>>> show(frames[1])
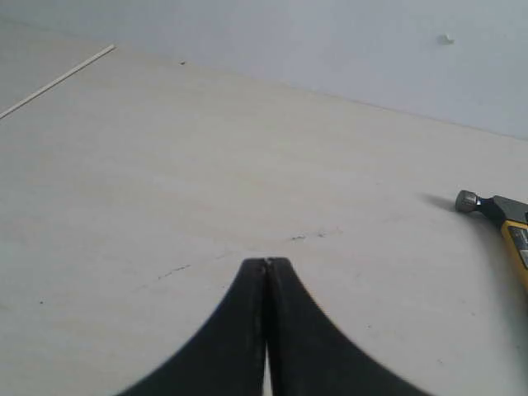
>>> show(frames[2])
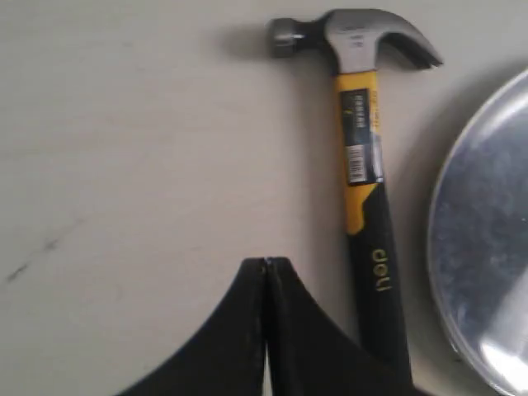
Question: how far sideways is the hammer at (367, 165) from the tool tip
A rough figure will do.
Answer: Right 6 cm

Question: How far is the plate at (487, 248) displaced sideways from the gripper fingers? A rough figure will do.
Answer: Right 16 cm

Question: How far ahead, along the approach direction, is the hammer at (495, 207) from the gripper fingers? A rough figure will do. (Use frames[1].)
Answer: ~30 cm

